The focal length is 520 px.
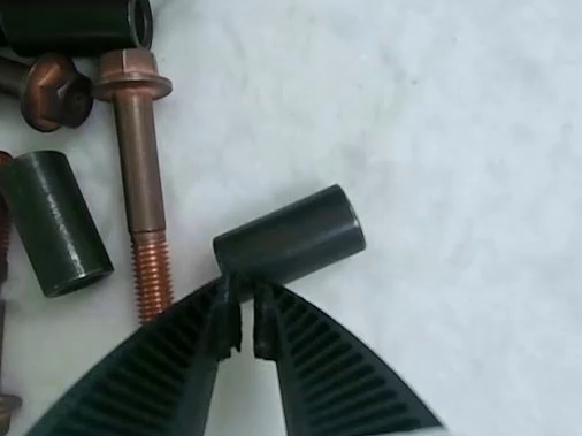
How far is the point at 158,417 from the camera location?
0.09m

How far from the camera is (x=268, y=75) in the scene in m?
0.14

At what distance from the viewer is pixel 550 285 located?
0.13 metres

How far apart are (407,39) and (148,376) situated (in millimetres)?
102

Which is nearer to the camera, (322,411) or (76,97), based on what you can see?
(322,411)

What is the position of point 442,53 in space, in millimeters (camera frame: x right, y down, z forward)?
(38, -42, 135)

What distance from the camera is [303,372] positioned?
9.8cm

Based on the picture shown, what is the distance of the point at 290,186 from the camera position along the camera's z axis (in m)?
0.13

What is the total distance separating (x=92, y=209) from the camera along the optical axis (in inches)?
5.40

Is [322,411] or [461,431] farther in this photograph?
[461,431]

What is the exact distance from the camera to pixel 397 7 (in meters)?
0.14

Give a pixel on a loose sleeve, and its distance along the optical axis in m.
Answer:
(289, 237), 0.120 m

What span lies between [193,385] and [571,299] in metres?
0.09

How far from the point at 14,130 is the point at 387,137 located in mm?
100

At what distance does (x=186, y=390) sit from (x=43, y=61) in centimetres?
8.7

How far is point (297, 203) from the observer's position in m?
0.13

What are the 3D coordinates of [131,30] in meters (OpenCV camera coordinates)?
(-0.039, -0.046, 0.127)

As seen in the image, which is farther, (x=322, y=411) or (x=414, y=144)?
(x=414, y=144)
